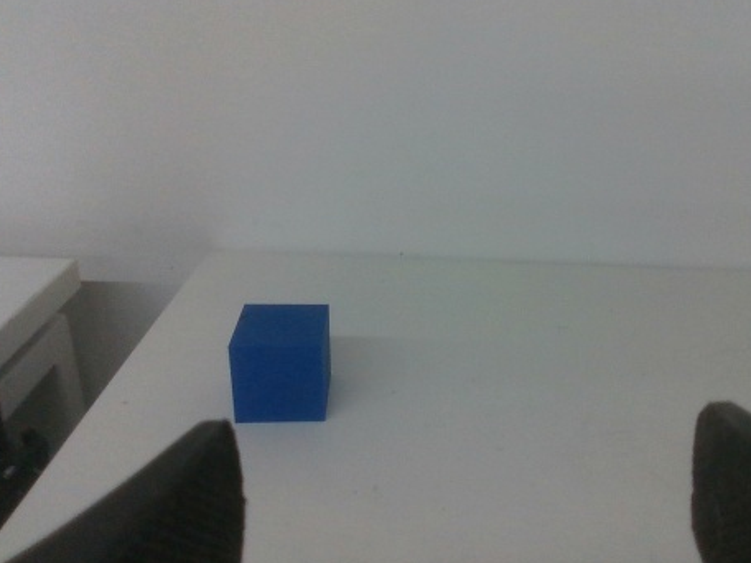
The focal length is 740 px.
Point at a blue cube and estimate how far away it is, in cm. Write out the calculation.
Position in the image: (279, 343)
Opposite edges: (278, 304), (281, 419)
Size in pixels = sqrt((281 - 278)^2 + (419 - 304)^2) = 115 px
True size: about 6.9 cm
Depth = focal length * true size / size in pixels = 740 * 6.9 / 115 = 44.4 cm
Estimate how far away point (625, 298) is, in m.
0.607
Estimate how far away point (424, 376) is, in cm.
49.5
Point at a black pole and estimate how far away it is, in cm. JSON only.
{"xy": [9, 469], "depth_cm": 47.4}
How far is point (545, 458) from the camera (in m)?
0.418
